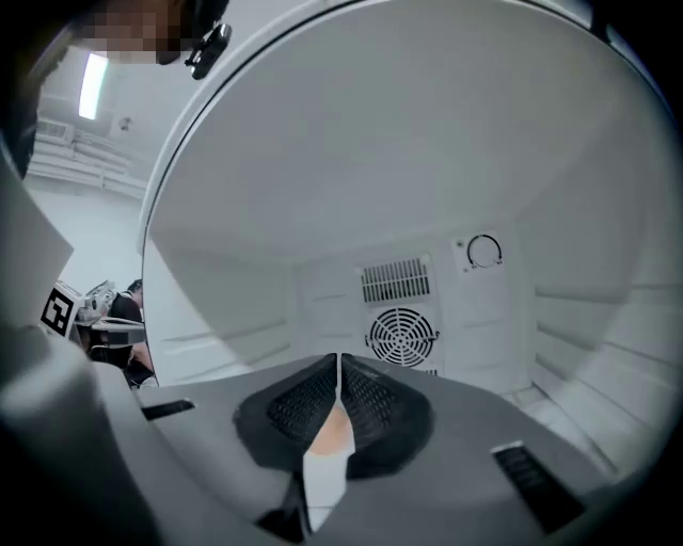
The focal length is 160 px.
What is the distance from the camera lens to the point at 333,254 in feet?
0.787

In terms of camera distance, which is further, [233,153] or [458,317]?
[458,317]

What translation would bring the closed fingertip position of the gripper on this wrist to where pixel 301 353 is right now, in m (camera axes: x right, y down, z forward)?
(-0.060, 0.082, 0.153)

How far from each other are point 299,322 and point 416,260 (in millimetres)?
207

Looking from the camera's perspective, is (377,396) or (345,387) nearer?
(377,396)

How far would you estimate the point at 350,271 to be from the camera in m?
0.231

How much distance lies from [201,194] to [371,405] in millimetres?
162

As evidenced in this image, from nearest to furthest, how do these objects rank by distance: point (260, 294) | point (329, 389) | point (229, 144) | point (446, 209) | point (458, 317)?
point (229, 144)
point (329, 389)
point (446, 209)
point (458, 317)
point (260, 294)

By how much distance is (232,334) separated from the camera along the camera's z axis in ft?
0.550

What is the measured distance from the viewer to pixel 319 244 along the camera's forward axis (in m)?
0.202

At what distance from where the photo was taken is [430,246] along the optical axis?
18.6cm

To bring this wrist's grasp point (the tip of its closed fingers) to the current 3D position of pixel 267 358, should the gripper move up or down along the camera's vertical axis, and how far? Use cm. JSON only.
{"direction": "down", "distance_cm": 6.7}

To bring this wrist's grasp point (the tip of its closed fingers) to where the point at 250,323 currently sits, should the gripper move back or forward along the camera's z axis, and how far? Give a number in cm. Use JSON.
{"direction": "forward", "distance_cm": 8.7}

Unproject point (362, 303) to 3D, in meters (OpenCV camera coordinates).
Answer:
(0.031, 0.039, 0.221)

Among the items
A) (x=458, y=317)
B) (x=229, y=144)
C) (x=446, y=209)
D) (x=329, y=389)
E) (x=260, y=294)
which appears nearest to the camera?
(x=229, y=144)

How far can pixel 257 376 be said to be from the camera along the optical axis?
67mm

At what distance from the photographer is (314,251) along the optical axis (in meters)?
0.220

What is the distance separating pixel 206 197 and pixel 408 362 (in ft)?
0.874

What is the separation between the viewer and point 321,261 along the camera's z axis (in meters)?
0.251

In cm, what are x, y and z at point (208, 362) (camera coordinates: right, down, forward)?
(-14.4, 9.5, 13.4)

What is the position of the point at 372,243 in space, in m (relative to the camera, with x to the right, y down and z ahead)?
(0.044, -0.043, 0.213)

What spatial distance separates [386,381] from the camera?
0.067m

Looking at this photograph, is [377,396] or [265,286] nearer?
[377,396]

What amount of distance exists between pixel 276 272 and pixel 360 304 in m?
0.144

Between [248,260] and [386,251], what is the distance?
0.191 metres

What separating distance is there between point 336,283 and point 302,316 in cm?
8.5

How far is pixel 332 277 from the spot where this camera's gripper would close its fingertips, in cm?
14.5
